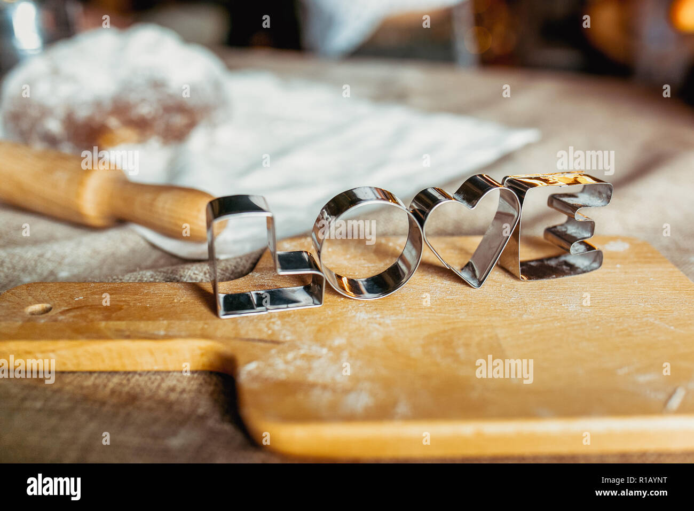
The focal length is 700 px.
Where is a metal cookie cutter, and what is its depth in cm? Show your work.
Location: (280, 265)
Edges: (217, 198), (293, 309)
Size in pixels = √((293 - 217)² + (309 - 198)²) = 135 px
Real size ≈ 6.2 cm
Depth = focal length · real size / size in pixels = 700 · 6.2 / 135 = 32.1 cm
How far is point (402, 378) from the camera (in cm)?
28.5
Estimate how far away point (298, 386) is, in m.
0.282
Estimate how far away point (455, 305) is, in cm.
32.6
